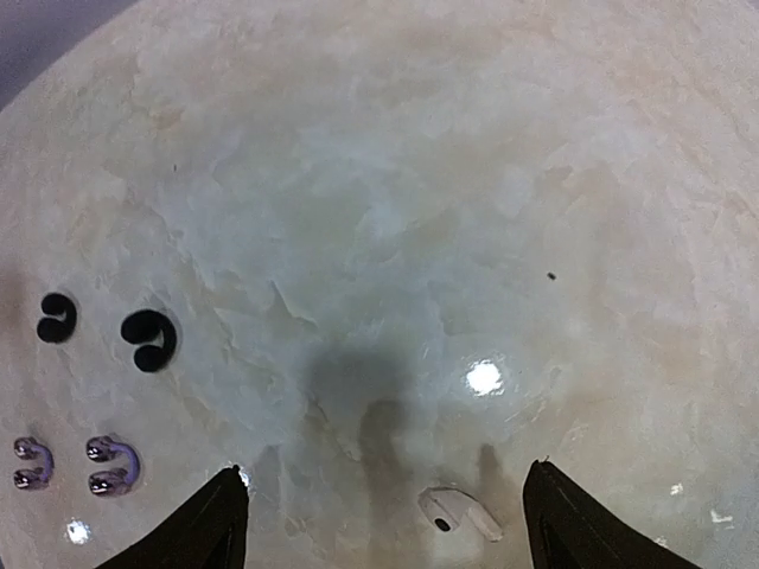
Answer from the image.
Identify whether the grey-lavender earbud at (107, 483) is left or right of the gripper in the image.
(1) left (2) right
1
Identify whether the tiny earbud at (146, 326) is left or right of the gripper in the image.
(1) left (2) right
1
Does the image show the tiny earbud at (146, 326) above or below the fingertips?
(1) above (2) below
1
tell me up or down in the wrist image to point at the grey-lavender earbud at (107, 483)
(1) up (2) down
2
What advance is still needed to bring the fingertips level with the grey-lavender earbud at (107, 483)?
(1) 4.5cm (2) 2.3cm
2
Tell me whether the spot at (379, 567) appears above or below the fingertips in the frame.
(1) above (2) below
2
